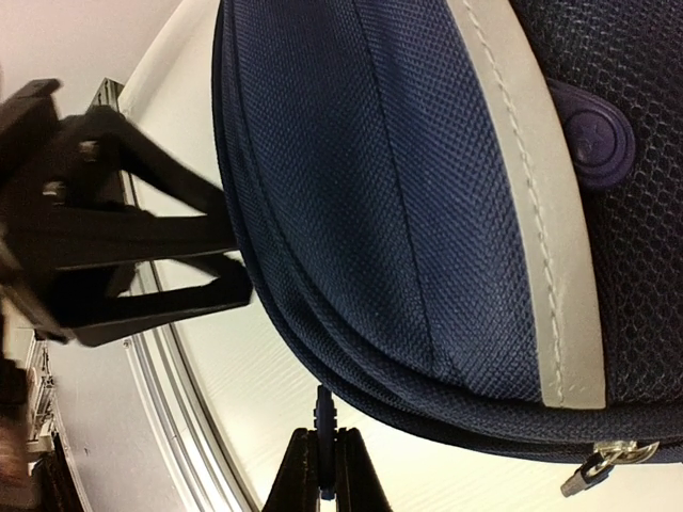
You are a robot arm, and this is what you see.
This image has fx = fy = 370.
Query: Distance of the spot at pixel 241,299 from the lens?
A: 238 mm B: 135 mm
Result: B
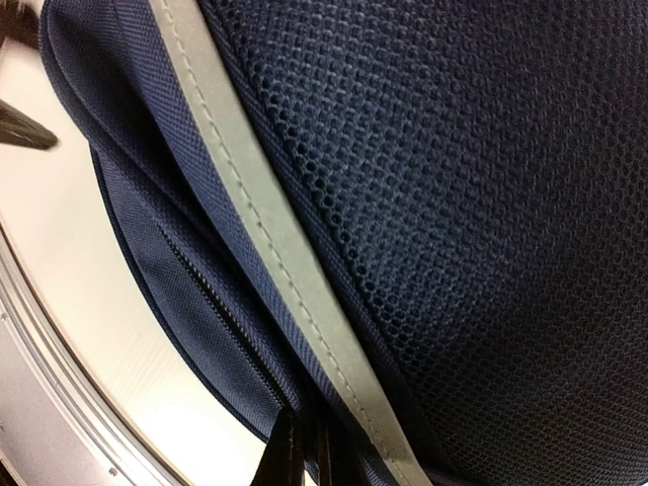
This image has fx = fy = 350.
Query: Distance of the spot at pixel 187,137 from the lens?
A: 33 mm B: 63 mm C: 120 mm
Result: B
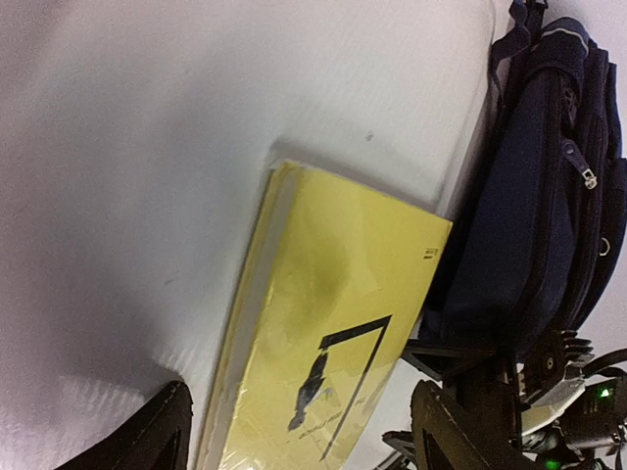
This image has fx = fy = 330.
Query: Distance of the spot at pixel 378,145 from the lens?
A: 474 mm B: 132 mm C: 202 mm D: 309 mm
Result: B
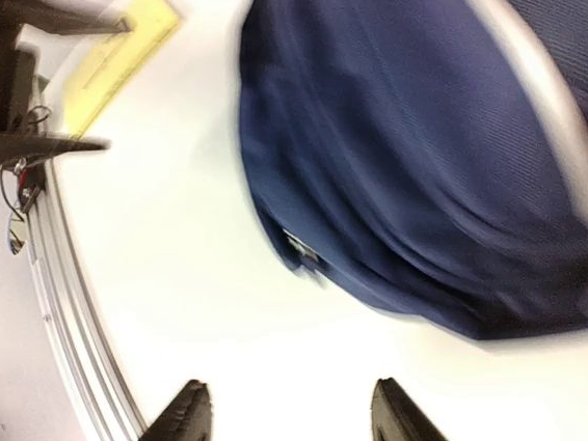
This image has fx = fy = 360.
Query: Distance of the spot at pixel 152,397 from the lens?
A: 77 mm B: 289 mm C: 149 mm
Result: B
